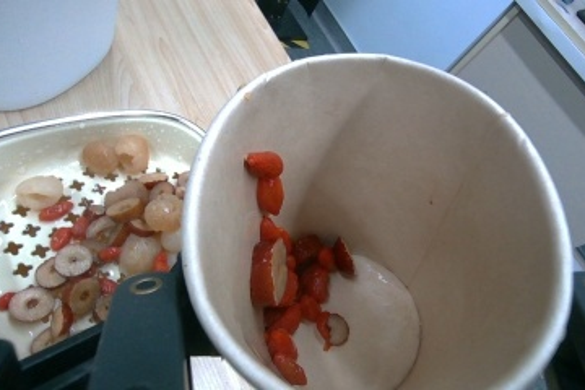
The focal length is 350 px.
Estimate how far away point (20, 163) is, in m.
0.186
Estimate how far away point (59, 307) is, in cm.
16.5
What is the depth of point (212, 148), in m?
0.072
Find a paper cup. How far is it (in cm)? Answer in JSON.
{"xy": [416, 176], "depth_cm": 11.6}
